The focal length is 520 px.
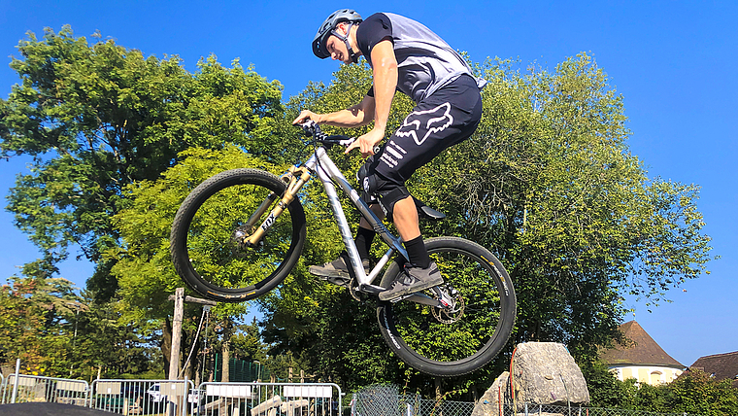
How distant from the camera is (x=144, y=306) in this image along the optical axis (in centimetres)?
2231

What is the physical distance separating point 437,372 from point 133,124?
2778 cm

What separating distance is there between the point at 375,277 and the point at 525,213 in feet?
67.4

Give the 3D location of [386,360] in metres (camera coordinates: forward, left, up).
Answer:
(23.78, -0.82, -6.95)

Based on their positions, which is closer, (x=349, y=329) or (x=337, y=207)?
(x=337, y=207)

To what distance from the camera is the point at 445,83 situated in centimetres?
378

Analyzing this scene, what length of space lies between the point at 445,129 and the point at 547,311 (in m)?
23.0

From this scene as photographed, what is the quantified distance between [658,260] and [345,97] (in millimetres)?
16782

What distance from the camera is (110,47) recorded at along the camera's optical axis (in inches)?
1083

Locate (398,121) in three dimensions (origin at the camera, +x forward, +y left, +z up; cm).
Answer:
(2436, -139, 402)

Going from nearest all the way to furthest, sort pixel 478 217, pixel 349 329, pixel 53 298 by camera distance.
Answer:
pixel 478 217, pixel 349 329, pixel 53 298

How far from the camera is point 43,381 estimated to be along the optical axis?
10969 mm

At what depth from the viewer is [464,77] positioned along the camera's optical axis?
3.80 m

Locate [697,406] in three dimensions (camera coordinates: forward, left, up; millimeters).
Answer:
(24953, -15766, -9525)

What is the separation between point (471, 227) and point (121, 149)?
63.2 feet

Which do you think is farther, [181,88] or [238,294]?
[181,88]

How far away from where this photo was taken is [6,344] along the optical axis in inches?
997

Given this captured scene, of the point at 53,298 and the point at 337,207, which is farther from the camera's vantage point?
the point at 53,298

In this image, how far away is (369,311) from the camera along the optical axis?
24344 mm

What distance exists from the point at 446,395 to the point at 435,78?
22.6m

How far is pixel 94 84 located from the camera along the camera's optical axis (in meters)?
25.6

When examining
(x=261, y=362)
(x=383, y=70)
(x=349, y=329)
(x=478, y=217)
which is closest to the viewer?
(x=383, y=70)

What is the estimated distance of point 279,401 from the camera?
13555 mm
